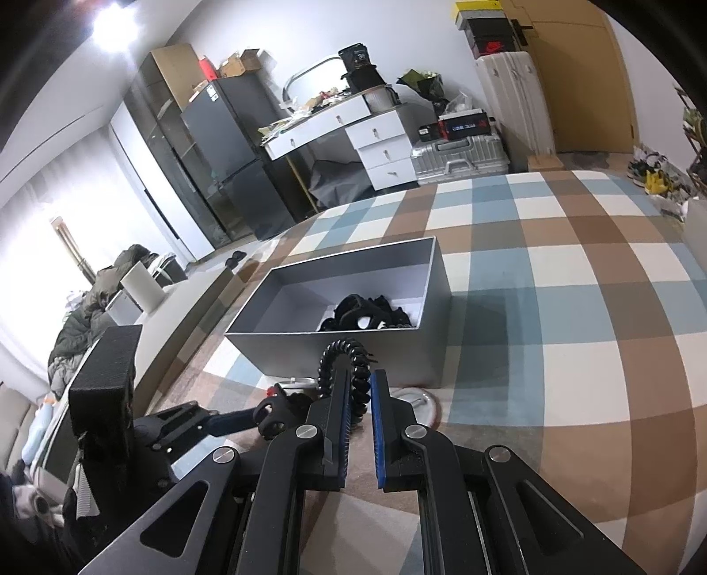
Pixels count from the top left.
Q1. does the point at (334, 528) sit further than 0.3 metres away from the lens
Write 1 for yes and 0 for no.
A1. 0

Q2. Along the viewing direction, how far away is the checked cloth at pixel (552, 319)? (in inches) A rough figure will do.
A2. 7 inches

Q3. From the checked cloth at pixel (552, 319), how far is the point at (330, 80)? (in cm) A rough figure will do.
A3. 205 centimetres

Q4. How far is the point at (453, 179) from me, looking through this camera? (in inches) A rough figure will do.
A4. 46 inches

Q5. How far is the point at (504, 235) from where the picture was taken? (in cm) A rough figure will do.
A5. 27 centimetres

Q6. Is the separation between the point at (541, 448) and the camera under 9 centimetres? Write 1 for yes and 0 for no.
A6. 0

